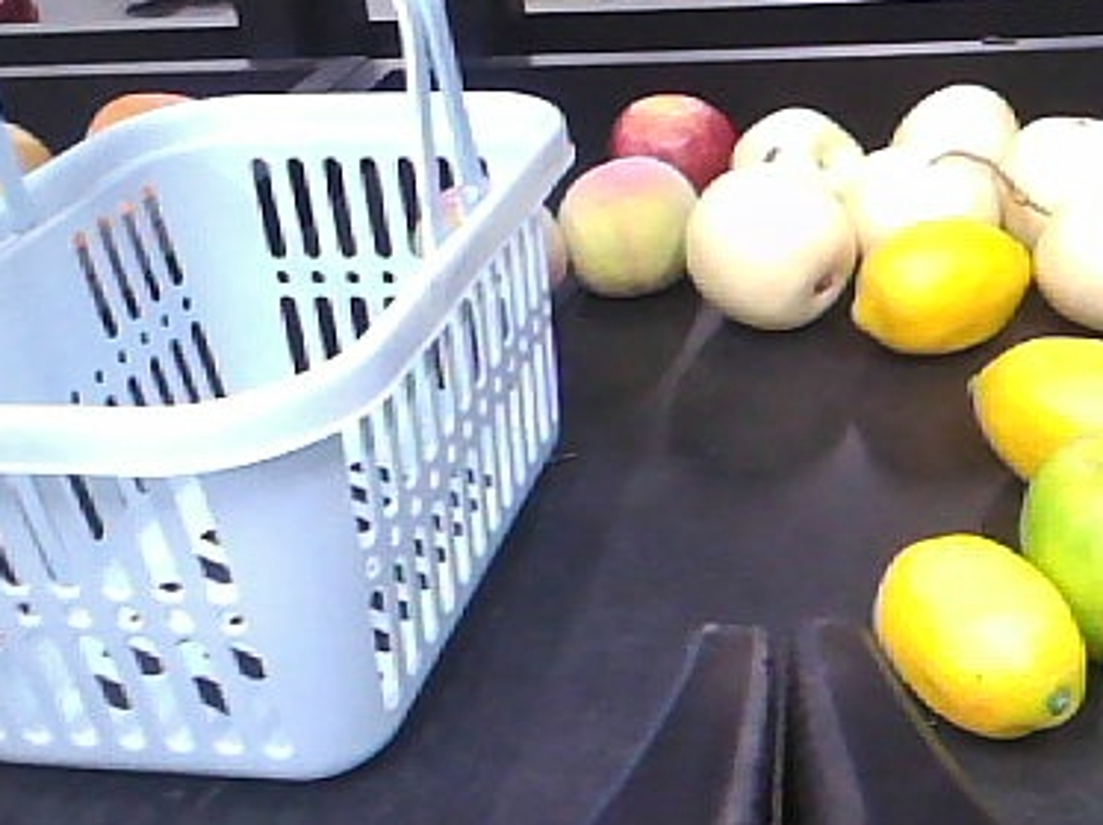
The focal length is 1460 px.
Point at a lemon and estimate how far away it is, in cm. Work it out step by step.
Position in the image: (974, 634)
Edge pixels: (898, 554), (1065, 721)
Apparent span = sqrt((1065 - 898)^2 + (721 - 554)^2) = 236 px
Real span ≈ 7.8 cm
Distance = focal length * real span / apparent span = 1460 * 7.8 / 236 = 48.3 cm
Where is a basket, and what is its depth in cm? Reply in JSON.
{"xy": [131, 593], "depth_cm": 43.7}
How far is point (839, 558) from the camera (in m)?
0.575
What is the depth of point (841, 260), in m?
0.733
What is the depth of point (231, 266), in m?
0.659
